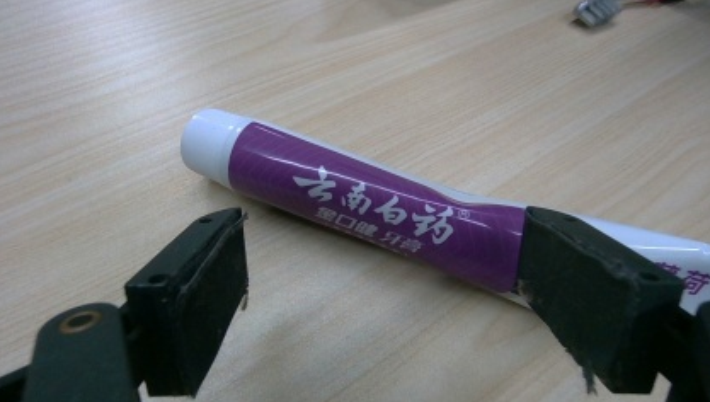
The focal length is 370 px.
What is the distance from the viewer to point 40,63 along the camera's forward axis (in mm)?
194

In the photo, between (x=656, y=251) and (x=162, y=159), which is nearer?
(x=656, y=251)

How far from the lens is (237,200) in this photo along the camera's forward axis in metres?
0.152

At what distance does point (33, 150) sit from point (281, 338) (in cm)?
14.1

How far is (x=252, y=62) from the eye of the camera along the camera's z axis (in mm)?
203

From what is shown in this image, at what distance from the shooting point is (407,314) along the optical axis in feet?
0.421

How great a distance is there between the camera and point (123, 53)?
0.202m

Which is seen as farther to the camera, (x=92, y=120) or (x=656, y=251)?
(x=92, y=120)

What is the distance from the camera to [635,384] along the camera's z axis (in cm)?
6.4

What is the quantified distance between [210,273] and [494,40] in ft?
0.728

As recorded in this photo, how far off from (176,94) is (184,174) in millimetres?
54

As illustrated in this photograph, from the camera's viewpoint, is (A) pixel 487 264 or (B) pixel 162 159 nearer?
(A) pixel 487 264

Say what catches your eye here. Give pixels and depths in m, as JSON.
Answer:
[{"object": "purple toothpaste tube", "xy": [377, 215], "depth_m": 0.122}]

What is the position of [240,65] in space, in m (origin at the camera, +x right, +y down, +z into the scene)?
(-0.062, -0.074, 0.201)

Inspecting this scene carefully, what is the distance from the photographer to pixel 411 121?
0.596 feet

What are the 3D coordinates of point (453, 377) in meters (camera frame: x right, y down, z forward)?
(0.032, 0.057, 0.118)

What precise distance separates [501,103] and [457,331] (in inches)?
4.88

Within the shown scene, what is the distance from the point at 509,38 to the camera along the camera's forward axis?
0.747 feet
